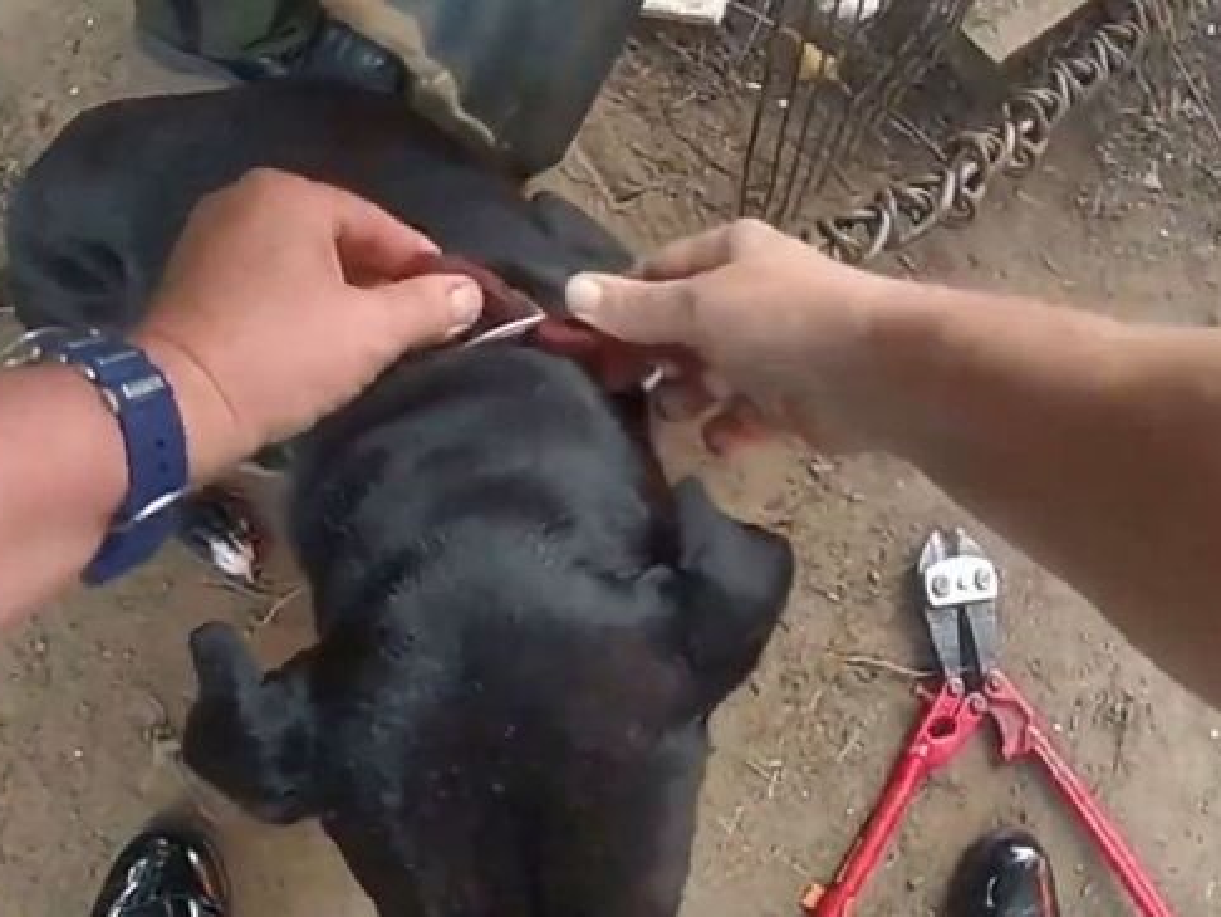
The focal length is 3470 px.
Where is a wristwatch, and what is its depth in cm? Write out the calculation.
Pixel: (136, 430)
Edge pixels: (89, 332), (159, 548)
Apparent size = √((159 - 89)² + (548 - 332)²) = 227 px
Physical size ≈ 6.5 cm
Distance from the camera = focal length × physical size / apparent size = 3470 × 6.5 / 227 = 99.4 cm
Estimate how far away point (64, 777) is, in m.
1.429
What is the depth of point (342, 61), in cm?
129.7
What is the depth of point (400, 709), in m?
1.112
